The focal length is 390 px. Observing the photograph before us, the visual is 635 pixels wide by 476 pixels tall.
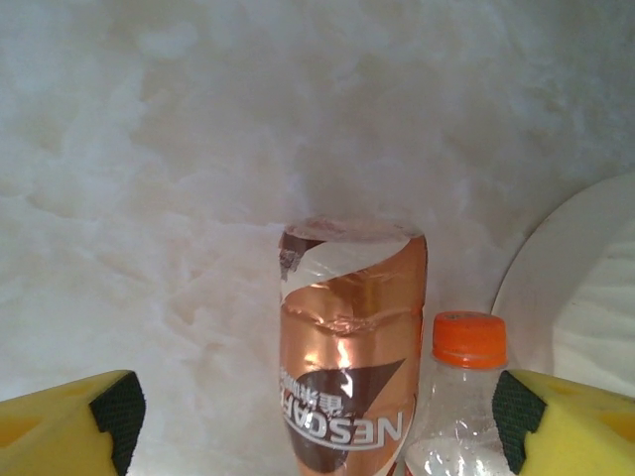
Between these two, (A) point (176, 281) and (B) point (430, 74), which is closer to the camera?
(A) point (176, 281)

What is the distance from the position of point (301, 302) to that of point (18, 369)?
0.132 meters

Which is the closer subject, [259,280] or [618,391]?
[618,391]

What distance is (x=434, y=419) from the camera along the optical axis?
0.175m

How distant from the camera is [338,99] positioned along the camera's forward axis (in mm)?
189

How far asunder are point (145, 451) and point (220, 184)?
0.417 feet

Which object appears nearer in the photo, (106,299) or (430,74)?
(106,299)

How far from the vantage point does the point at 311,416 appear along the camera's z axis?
137 mm

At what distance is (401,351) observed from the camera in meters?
0.136

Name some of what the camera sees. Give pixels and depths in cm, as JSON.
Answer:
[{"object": "orange-cap bottle", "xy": [466, 342], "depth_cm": 16.0}, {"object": "brown bottle", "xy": [347, 338], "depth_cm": 13.0}]

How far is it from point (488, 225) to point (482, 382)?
0.084 metres

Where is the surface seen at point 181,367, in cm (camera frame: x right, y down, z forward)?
(-6.3, 5.8, 17.9)

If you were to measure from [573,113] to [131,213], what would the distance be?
236mm

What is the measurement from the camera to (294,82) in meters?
0.185

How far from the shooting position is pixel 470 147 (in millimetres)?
203

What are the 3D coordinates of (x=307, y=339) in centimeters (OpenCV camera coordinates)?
(-0.4, 3.3, 13.3)

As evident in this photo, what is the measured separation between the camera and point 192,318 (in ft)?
0.588

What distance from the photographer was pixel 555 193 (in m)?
0.214
